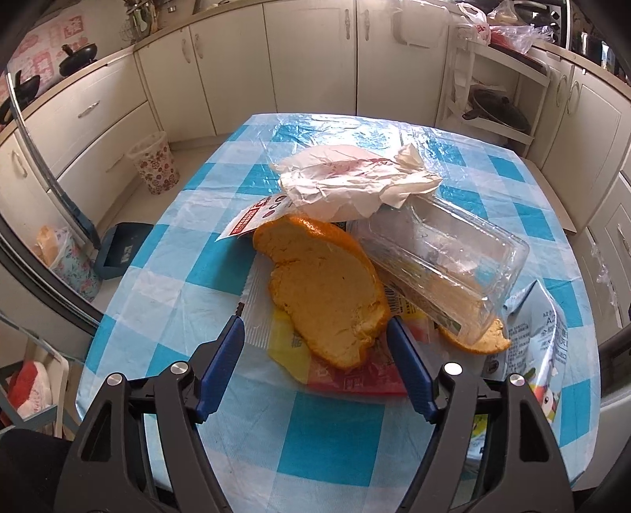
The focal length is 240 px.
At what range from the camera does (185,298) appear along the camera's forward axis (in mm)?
173

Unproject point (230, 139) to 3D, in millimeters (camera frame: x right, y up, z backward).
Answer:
(-127, 179, -325)

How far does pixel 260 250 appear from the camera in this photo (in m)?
0.173

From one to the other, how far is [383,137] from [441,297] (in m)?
0.273

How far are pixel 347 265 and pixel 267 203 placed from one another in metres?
0.099

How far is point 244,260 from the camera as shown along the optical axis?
193 millimetres

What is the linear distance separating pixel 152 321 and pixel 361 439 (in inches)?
6.85

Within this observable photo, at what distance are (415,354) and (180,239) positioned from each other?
218 mm

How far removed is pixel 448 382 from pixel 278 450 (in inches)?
4.20

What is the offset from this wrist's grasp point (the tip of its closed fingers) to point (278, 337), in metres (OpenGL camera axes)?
(-0.023, -0.019, -0.023)

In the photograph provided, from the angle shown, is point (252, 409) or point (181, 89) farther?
point (181, 89)

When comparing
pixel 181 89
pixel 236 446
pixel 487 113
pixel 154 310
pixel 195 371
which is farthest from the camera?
pixel 181 89

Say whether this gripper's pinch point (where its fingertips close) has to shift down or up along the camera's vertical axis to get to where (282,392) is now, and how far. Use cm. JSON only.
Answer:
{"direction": "down", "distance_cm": 4.9}

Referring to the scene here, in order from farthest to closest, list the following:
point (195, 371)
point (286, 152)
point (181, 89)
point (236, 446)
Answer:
point (181, 89), point (286, 152), point (236, 446), point (195, 371)

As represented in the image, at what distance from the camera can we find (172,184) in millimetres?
1001

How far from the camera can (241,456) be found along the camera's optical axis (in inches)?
4.10

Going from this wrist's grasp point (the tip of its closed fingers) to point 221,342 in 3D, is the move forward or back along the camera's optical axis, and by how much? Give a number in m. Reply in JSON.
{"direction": "back", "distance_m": 0.039}

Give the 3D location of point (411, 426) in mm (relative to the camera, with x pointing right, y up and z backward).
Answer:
(59, -103, -112)

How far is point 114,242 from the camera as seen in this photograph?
74.7 centimetres

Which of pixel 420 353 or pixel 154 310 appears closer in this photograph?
pixel 420 353

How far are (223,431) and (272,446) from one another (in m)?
0.032

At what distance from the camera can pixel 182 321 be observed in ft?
0.527

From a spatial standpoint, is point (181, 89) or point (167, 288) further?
point (181, 89)

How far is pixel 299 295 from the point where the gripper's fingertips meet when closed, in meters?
0.030

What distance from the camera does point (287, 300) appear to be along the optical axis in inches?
6.34

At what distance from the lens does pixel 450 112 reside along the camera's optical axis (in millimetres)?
739

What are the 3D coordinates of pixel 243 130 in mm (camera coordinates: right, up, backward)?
(-111, 200, -338)
